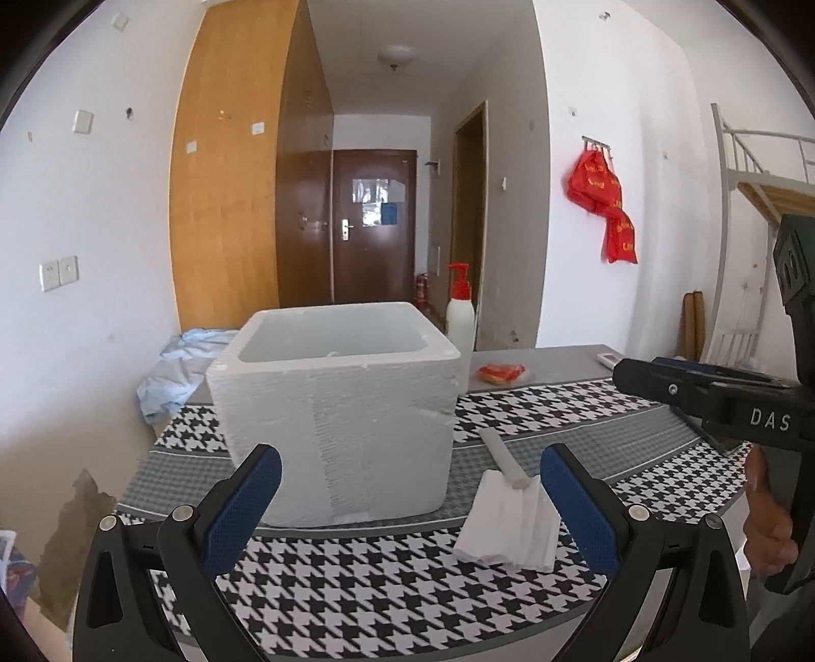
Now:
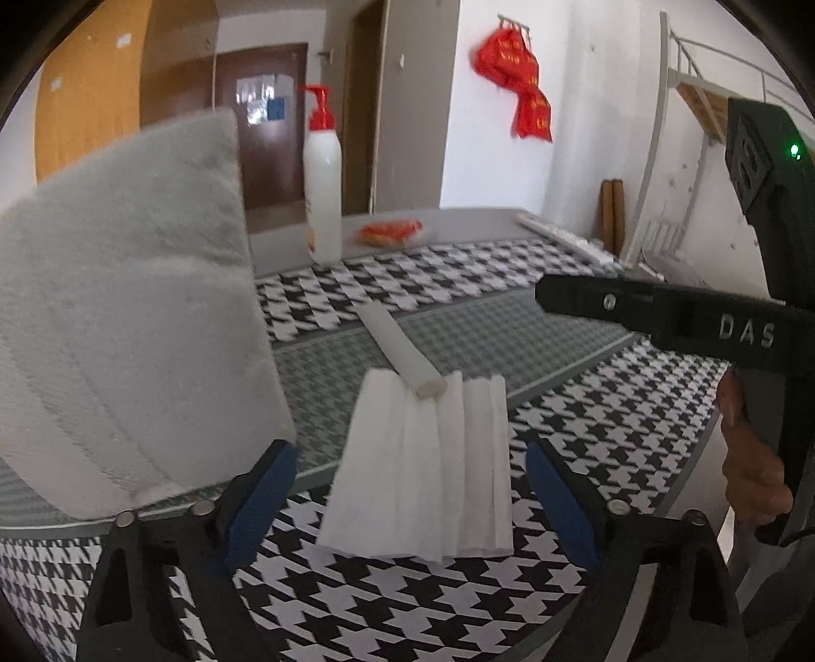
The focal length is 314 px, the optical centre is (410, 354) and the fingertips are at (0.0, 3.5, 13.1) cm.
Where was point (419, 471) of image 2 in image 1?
[509, 525]
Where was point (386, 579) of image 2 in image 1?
[483, 575]
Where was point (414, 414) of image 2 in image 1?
[510, 496]
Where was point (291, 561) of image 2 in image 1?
[432, 561]
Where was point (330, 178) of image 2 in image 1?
[466, 335]
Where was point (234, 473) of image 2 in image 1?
[405, 514]
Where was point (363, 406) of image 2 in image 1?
[482, 489]
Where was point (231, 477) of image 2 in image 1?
[405, 516]
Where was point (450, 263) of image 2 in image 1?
[542, 401]
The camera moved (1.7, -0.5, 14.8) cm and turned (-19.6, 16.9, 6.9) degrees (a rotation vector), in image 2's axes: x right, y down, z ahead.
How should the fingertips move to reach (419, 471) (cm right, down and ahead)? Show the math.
Same point in image 1: (509, 525)
Lens distortion: too large to triangulate
Depth by eye ≈ 15.4 cm
Right of the camera ≈ 0.5 cm
Down from the camera ≈ 6.0 cm
Offset = (right, down, depth) − fingertips = (0.5, 6.0, 15.4) − (0.0, 3.5, 13.1) = (0.5, 2.5, 2.3) cm
If I closed now, would that point be between the fingertips? no
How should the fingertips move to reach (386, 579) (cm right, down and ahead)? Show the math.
Same point in image 1: (483, 575)
Lens distortion: too large to triangulate
Depth by eye ≈ 11.2 cm
Right of the camera ≈ -1.0 cm
Down from the camera ≈ 9.9 cm
Offset = (right, down, depth) − fingertips = (-1.0, 9.9, 11.2) − (0.0, 3.5, 13.1) = (-1.0, 6.4, -1.9) cm
If I closed now, would that point be between the fingertips? no
